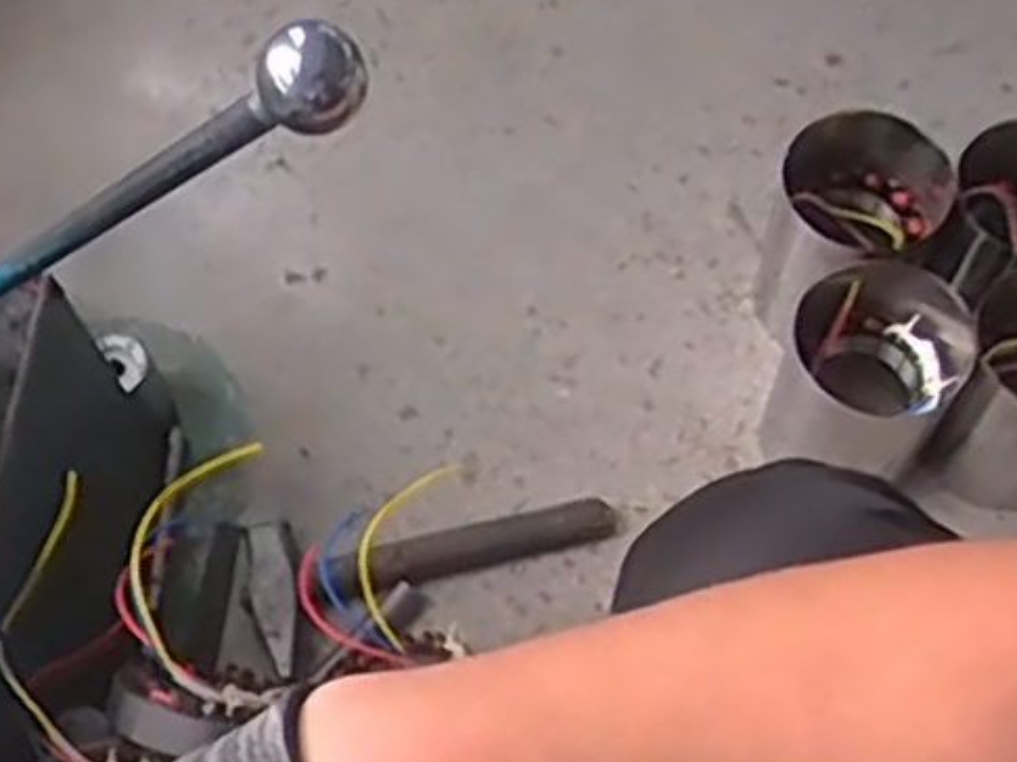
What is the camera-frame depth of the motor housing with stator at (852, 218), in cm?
100.7
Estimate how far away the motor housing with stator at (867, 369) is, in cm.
96.9
